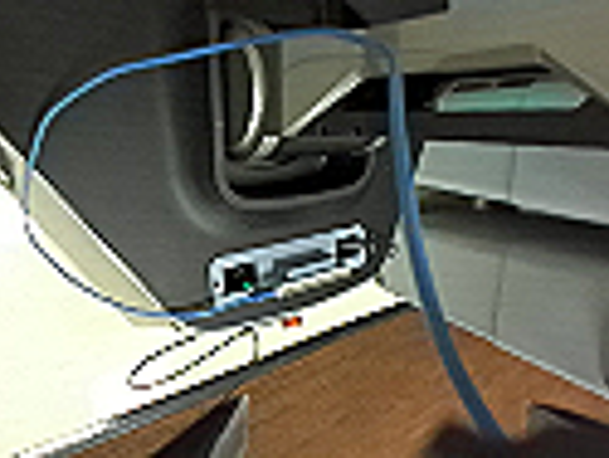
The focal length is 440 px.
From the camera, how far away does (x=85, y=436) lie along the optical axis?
74.6 centimetres

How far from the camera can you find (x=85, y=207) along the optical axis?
369 millimetres

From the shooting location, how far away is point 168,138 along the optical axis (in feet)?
1.32

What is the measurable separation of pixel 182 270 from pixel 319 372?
742mm

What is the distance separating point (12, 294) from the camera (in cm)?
63.2

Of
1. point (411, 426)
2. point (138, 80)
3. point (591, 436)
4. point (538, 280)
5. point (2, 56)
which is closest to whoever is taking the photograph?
point (591, 436)

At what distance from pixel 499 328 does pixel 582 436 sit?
0.88m

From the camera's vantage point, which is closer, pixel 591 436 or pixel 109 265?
pixel 591 436

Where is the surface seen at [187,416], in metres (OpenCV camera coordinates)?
(-0.225, 0.363, 0.855)

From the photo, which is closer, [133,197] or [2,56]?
[2,56]

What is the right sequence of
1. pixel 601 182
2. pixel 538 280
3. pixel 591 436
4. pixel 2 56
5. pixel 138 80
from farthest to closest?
pixel 538 280 > pixel 601 182 > pixel 138 80 > pixel 2 56 > pixel 591 436

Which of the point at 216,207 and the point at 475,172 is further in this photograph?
the point at 475,172

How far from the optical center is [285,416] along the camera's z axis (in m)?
0.99

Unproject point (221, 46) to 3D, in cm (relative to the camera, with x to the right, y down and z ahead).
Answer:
(-6.4, -14.1, 34.2)

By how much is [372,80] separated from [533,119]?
0.419 feet

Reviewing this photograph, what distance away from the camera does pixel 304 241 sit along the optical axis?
51.5 cm

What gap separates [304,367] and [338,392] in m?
0.12

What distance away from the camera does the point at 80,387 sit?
719mm

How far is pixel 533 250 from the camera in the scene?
82.7 centimetres

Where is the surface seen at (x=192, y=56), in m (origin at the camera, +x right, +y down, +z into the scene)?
(-0.092, -0.142, 0.362)

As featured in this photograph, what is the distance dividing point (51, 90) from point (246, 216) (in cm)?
20.4

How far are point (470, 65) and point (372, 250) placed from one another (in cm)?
37.4

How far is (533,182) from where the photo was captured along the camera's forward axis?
2.543ft
